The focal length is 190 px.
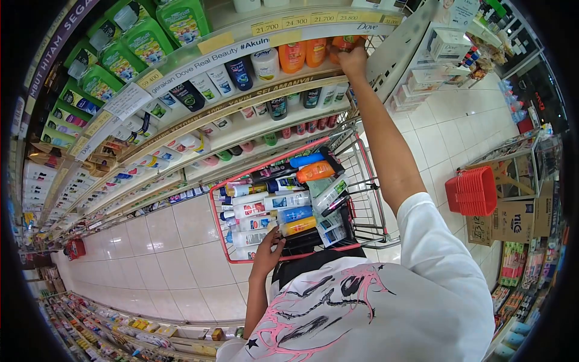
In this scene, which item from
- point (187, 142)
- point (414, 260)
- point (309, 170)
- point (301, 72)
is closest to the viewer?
point (414, 260)

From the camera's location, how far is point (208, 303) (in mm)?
1408

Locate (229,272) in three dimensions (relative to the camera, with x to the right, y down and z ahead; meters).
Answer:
(-0.552, 0.831, 1.403)

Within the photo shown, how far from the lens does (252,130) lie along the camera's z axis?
721 millimetres

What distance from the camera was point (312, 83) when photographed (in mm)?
465

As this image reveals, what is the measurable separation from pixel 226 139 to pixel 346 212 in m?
0.561

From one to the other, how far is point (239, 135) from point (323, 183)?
0.392 m

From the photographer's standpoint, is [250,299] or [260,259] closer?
[250,299]

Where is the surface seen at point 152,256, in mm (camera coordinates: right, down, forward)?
(-1540, 874, 1475)

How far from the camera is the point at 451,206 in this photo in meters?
1.450

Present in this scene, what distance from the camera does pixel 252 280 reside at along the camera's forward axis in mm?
437

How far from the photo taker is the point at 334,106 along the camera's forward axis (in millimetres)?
708

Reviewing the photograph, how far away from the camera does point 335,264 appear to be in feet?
1.450

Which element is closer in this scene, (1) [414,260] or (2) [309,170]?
(1) [414,260]

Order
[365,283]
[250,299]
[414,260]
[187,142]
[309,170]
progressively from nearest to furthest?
[414,260], [365,283], [250,299], [187,142], [309,170]

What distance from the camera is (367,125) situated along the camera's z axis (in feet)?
1.098

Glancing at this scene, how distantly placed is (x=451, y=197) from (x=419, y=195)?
2.029 metres

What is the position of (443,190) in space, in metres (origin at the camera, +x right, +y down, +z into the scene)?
(1.633, 0.135, 1.494)

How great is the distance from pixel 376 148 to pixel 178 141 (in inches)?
24.09

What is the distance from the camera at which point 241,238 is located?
61.2 centimetres

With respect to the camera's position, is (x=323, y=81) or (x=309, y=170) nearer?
(x=323, y=81)

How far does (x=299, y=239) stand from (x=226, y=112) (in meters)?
0.499

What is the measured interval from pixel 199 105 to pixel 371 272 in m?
0.559
